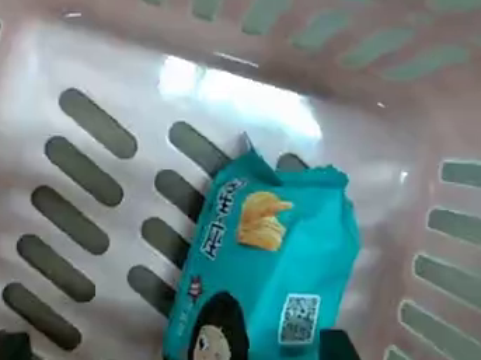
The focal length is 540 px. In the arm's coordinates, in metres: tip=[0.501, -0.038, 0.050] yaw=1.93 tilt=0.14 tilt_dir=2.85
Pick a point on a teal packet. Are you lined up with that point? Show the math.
Teal packet: pixel (265, 276)
Spot straight below the gripper: (178, 316)
Offset right in the image ≈ 0.024 m
Offset up in the image ≈ 0.020 m
Image right, in the arm's axes = (cos(yaw), sin(yaw)) = (cos(1.93), sin(1.93)) = (-0.352, 0.936)
Image up, in the arm's axes = (-sin(yaw), cos(yaw)) = (-0.936, -0.352)
Move = offset right · image right + offset up · image up = 0.024 · (-0.352, 0.936) + 0.020 · (-0.936, -0.352) = (-0.027, 0.015) m
Goal = tip + move = (0.501, -0.038) + (-0.027, 0.015) = (0.474, -0.023) m
Distance to move = √((-0.027)² + 0.015²) = 0.031 m
Lined up (within 0.02 m)? 0.031 ≥ 0.02, so no
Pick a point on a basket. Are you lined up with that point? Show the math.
Basket: pixel (34, 17)
Spot straight below the gripper: (178, 316)
Offset right in the image ≈ -0.048 m
Offset up in the image ≈ 0.100 m
Image right, in the arm's axes = (cos(yaw), sin(yaw)) = (cos(1.93), sin(1.93)) = (-0.352, 0.936)
Image up, in the arm's axes = (-sin(yaw), cos(yaw)) = (-0.936, -0.352)
Move = offset right · image right + offset up · image up = -0.048 · (-0.352, 0.936) + 0.100 · (-0.936, -0.352) = (-0.077, -0.080) m
Goal = tip + move = (0.501, -0.038) + (-0.077, -0.080) = (0.424, -0.118) m
Distance to move = √((-0.077)² + (-0.080)²) = 0.111 m
Lined up (within 0.02 m)? 0.111 ≥ 0.02, so no
